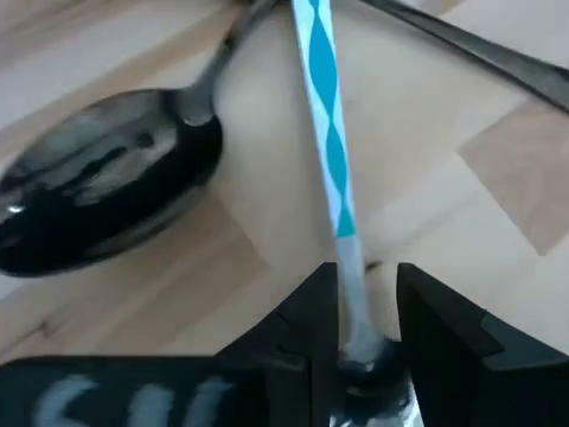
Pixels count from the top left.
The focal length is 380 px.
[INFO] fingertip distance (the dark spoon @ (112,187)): 0.073 m.
